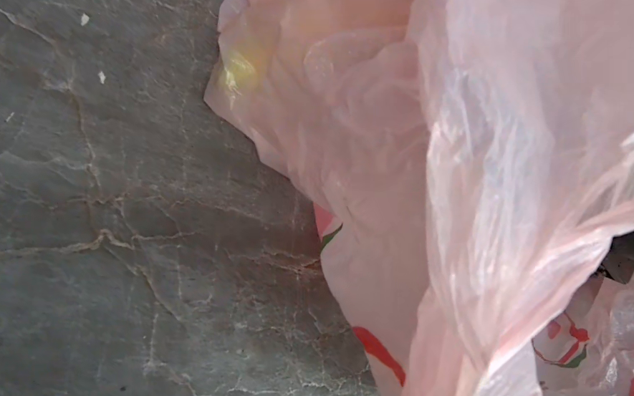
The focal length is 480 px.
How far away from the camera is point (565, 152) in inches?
3.65

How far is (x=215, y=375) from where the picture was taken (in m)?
0.216

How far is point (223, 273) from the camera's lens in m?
0.234

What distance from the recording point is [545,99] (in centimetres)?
9.5

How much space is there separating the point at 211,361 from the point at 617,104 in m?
0.184

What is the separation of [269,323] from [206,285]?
0.033 metres

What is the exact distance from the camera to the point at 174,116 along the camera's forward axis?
25.4cm

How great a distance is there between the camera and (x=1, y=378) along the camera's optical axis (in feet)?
0.611

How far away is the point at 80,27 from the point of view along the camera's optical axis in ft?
0.818

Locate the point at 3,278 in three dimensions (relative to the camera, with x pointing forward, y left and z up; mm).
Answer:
(198, 113, -28)

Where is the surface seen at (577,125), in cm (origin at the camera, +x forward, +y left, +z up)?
(9.4, -5.4, 1.4)

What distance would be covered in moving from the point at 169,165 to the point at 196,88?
4.6 cm

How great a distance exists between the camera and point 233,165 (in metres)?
0.258

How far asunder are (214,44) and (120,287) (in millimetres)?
134

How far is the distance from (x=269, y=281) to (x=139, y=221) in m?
0.063

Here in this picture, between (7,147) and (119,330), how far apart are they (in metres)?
0.082

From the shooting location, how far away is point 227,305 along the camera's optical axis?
23.0 cm

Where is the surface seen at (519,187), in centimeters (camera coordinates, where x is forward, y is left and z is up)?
(9.0, -4.0, 0.2)
